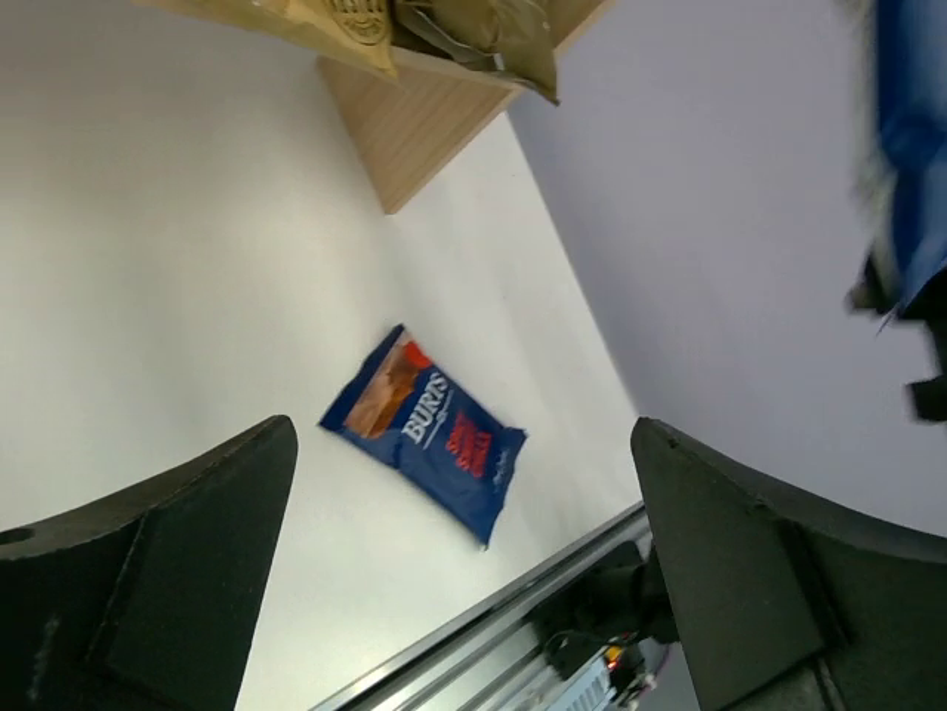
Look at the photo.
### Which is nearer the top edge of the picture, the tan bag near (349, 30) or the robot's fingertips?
The tan bag near (349, 30) is closer to the top edge than the robot's fingertips.

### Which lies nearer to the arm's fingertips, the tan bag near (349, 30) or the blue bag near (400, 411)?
The tan bag is closer.

